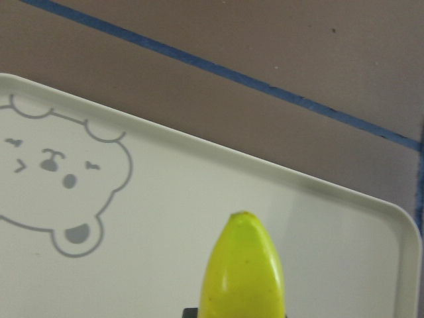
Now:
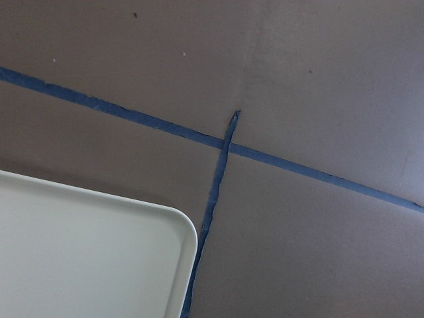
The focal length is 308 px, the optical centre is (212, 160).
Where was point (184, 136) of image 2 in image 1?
[385, 137]
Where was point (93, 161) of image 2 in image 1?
[311, 156]
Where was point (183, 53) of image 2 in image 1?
[376, 62]
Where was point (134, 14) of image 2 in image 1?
[333, 29]
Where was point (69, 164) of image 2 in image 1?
[292, 158]
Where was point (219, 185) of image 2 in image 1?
[423, 187]
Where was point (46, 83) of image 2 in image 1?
[270, 86]
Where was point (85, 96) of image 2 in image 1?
[300, 98]
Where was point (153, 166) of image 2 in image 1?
[362, 165]
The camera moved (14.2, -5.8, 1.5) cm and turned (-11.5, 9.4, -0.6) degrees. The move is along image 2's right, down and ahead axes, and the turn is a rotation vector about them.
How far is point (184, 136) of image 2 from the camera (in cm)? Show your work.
Match in image 1: (385, 137)
Lens distortion: small
Without the rotation = (385, 137) rotated by (11.5, -9.4, 0.6) degrees = (329, 79)
Parallax in x = 329 - 184 = 145 px
Pixels from centre = 329 - 212 = 117 px
Depth = (focal length * move right - pixels from centre * move ahead) / parallax = (308 * 14.2 - 117 * 1.5) / 145 = (4373.6 - 175.5) / 145 = 4198.1 / 145 = 29.0 cm
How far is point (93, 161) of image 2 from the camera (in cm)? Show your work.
Match in image 1: (311, 156)
Lens distortion: small
Without the rotation = (311, 156) rotated by (11.5, -9.4, 0.6) degrees = (259, 95)
Parallax in x = 259 - 93 = 166 px
Pixels from centre = 259 - 212 = 47 px
Depth = (focal length * move right - pixels from centre * move ahead) / parallax = (308 * 14.2 - 47 * 1.5) / 166 = (4373.6 - 70.5) / 166 = 4303.1 / 166 = 25.9 cm
